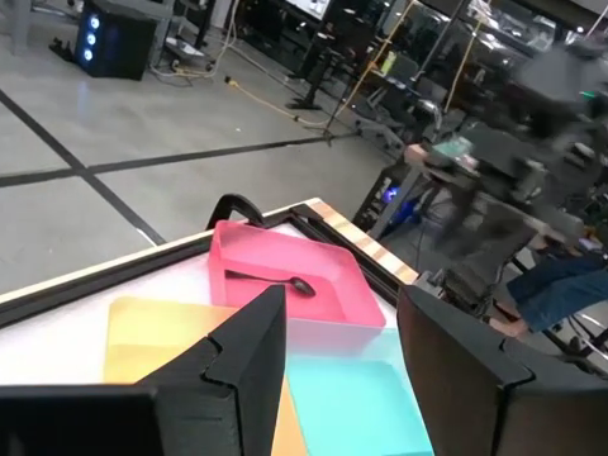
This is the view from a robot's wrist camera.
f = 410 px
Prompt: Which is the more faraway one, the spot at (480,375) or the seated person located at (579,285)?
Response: seated person located at (579,285)

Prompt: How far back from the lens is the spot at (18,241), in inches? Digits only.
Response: 60.7

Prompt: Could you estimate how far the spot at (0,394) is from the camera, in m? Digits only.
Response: 0.035

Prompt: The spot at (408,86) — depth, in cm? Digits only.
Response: 416.1

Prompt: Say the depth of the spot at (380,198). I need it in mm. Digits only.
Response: 2730

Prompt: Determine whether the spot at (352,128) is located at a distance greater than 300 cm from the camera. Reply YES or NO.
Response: YES

